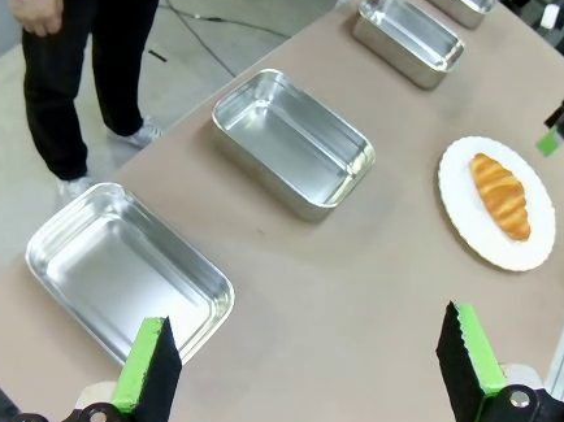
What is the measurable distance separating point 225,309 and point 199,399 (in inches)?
3.79

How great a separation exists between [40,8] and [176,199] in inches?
17.69

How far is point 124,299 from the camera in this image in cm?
45.5

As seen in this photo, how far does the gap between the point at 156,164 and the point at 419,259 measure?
34.5 centimetres

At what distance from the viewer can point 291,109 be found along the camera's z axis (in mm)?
603

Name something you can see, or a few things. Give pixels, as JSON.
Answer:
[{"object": "container", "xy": [408, 35]}]

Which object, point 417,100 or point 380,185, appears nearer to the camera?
point 380,185

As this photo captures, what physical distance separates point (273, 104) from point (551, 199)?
0.497 metres

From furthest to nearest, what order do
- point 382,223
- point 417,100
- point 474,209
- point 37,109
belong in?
point 37,109
point 417,100
point 474,209
point 382,223

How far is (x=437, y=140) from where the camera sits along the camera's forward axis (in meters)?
0.688

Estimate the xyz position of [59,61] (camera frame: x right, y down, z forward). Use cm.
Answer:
(-49.0, -32.7, 92.3)

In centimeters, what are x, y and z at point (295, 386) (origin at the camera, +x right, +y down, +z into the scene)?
(1.5, 18.3, 47.0)

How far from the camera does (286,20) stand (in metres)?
2.060

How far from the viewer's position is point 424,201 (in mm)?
627

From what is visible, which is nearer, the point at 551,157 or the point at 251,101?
the point at 251,101

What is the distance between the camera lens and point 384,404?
48.5 centimetres

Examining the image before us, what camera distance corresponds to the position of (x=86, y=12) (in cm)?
83.9

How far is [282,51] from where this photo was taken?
683 millimetres
